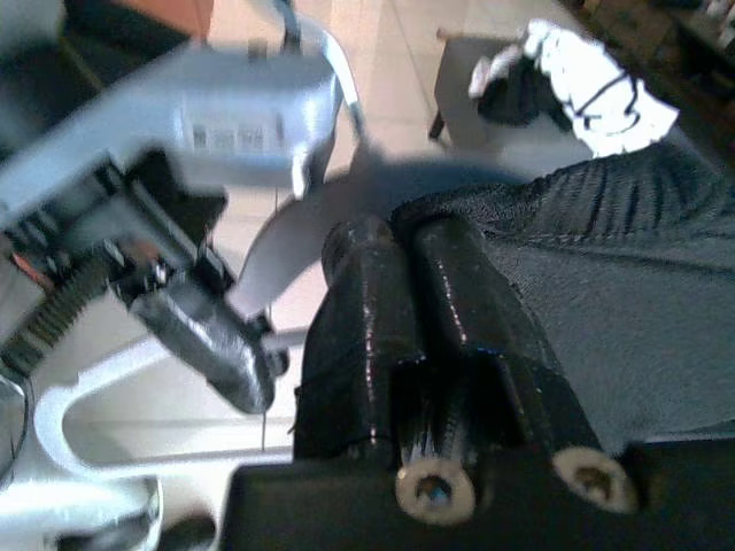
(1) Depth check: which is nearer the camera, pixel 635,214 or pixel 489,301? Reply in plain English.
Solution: Looking at pixel 635,214 and pixel 489,301, what sits nearer the lens is pixel 489,301.
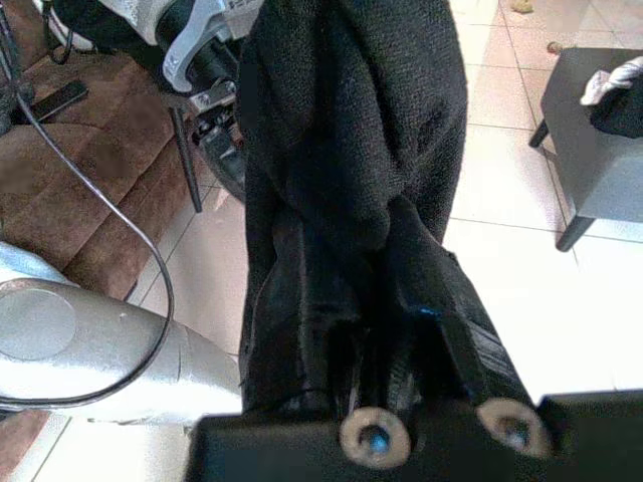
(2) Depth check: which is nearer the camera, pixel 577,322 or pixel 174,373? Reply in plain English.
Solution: Looking at pixel 577,322 and pixel 174,373, what sits nearer the lens is pixel 174,373.
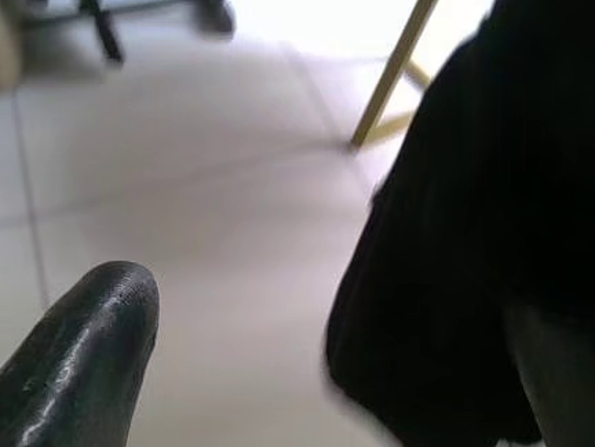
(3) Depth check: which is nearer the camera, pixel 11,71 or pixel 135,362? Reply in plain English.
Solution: Looking at pixel 11,71 and pixel 135,362, what sits nearer the lens is pixel 135,362.
